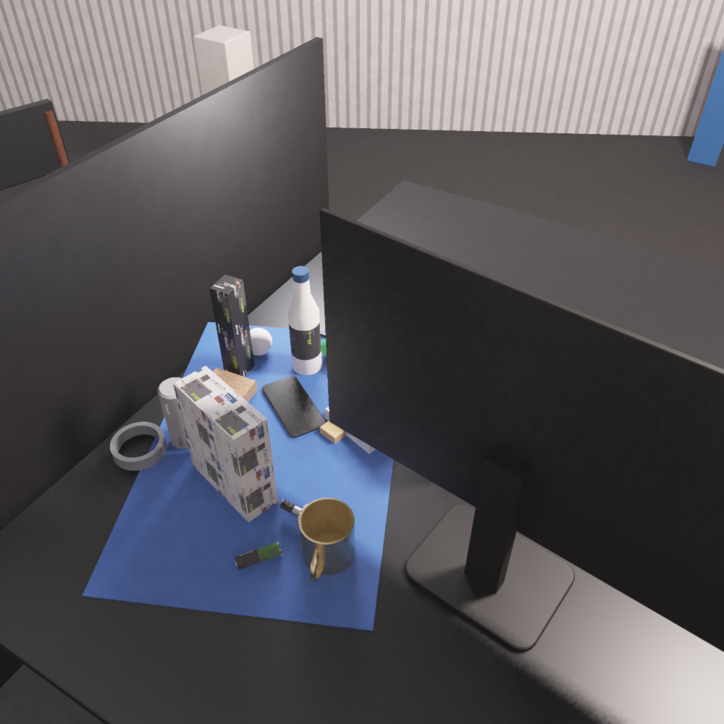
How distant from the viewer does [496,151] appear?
3.79 m

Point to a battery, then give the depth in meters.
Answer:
[258,555], 1.083 meters

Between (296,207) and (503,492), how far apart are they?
4.540ft

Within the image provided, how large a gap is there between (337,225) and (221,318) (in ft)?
1.66

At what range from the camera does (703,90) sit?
3.76 metres

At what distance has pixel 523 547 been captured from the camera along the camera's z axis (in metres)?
1.11

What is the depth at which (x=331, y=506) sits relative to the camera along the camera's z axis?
109.6 cm

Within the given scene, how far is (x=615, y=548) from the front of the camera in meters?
0.87

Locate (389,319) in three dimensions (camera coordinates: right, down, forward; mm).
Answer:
(36, -54, 902)

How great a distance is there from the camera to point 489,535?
97.4cm

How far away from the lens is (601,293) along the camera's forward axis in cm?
161.8

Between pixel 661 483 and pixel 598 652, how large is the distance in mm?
354

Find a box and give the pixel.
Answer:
[227, 442]

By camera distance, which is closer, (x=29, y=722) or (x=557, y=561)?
(x=557, y=561)

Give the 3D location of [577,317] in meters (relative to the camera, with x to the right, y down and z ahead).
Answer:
(0.219, -0.045, 0.718)

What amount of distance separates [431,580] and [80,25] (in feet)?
12.35

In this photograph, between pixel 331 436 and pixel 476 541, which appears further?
pixel 331 436

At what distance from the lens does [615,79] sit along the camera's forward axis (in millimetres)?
3750

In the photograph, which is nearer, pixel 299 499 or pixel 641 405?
pixel 641 405
